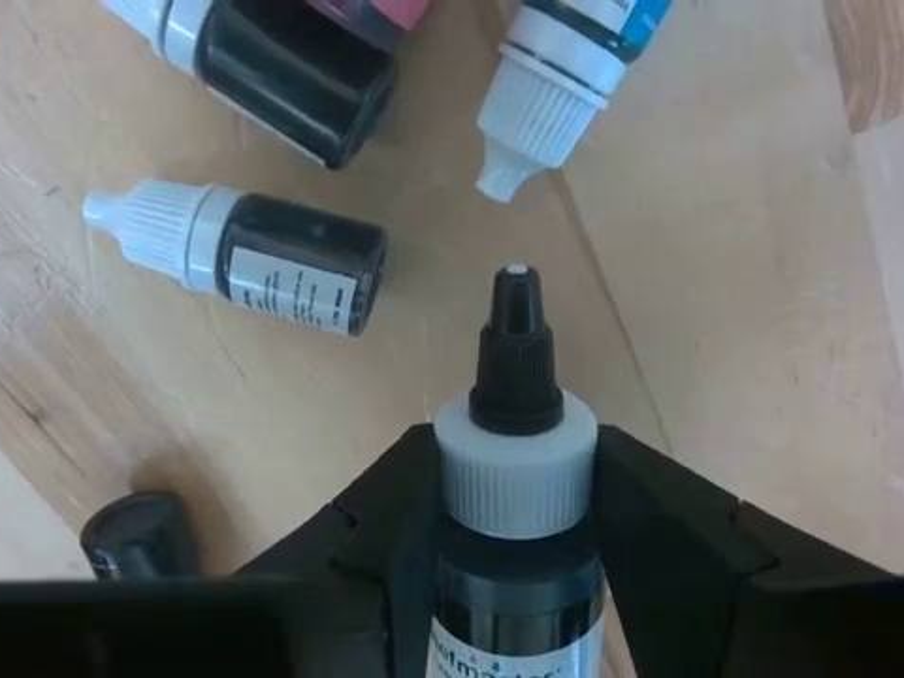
As viewed by the camera, the gripper fingers sit, relative to the white cap at (166, 219), on the right.
To place the white cap at (166, 219) at the dark food coloring bottle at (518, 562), the robot would have to move it horizontally to the right in the image.
The vertical direction in the image that takes the gripper toward the white cap at (166, 219) is up.
Along the image's vertical axis, the white cap at (166, 219) is displaced from the dark food coloring bottle in this direction: up.
